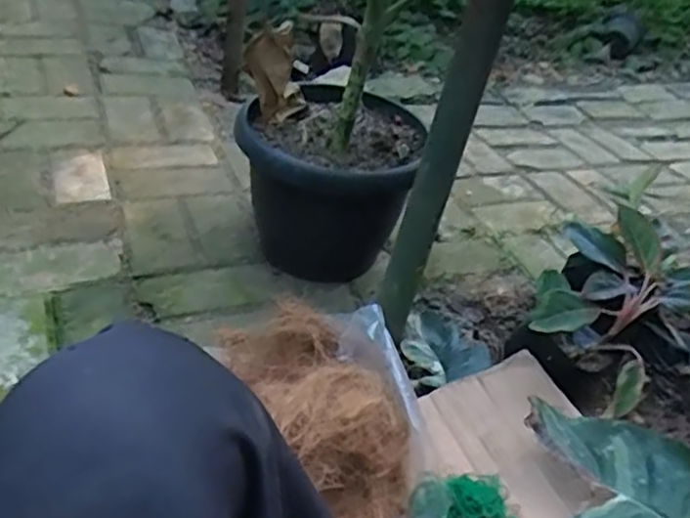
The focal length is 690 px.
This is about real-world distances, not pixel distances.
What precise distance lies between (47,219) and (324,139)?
0.450 meters

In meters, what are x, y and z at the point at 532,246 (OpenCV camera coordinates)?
(0.342, -0.022, 1.253)

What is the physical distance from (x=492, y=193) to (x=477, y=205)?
0.288 ft

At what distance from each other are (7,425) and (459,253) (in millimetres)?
1026

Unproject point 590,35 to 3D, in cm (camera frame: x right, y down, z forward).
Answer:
(92.0, -83.6, 256.6)

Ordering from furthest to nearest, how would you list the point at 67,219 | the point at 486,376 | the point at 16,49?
1. the point at 16,49
2. the point at 67,219
3. the point at 486,376

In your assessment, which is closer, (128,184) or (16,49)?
(128,184)

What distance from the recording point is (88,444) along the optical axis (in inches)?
8.62

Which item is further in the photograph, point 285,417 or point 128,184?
point 128,184

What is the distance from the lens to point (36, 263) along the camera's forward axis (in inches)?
39.49

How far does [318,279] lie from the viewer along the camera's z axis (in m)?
1.046

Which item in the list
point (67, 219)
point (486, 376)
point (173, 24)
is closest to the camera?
point (486, 376)

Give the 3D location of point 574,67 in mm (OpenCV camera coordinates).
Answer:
(771, -643, 2308)

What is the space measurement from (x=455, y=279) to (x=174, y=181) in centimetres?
53.5

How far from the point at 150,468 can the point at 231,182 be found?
107.0 cm

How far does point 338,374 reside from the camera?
0.658m

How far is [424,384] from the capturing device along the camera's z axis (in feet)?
2.857

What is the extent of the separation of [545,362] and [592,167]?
2.919 ft

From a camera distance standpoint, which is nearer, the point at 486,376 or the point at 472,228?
the point at 486,376

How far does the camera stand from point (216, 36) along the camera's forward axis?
1.861 meters

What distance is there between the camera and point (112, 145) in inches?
51.65

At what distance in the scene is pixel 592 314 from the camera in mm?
778

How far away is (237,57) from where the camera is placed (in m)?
1.548
